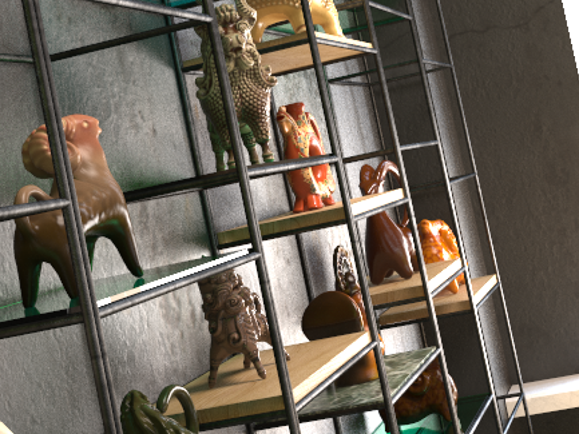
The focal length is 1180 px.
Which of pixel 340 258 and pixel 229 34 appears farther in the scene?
pixel 340 258

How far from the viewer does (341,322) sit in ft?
7.58

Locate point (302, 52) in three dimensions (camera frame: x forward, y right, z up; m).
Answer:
(2.37, 0.03, 0.33)

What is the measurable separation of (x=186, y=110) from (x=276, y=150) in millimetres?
494

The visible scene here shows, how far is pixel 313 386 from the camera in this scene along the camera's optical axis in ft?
5.92

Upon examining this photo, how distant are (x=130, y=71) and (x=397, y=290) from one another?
0.91 m

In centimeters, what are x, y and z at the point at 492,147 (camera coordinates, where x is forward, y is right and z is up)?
(386, 67, 23)

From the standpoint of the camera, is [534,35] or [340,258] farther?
[534,35]

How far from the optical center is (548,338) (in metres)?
3.87

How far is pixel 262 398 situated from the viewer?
170 cm

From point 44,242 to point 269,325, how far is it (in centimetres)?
41

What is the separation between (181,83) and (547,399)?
1968 millimetres

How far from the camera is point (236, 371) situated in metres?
2.02

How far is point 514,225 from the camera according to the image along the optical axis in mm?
3864

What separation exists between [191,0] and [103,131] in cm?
40

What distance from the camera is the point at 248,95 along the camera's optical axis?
1.88 meters

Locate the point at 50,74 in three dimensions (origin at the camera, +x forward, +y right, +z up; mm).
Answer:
(1199, -237, 143)

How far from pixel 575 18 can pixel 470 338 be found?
121cm

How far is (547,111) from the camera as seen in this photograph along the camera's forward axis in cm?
380

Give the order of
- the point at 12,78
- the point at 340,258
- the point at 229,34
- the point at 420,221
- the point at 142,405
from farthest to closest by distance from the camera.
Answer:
the point at 420,221, the point at 340,258, the point at 229,34, the point at 12,78, the point at 142,405

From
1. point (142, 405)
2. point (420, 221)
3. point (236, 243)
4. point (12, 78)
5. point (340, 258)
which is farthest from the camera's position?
point (420, 221)

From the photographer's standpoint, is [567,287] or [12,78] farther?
[567,287]

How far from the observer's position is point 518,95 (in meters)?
3.82
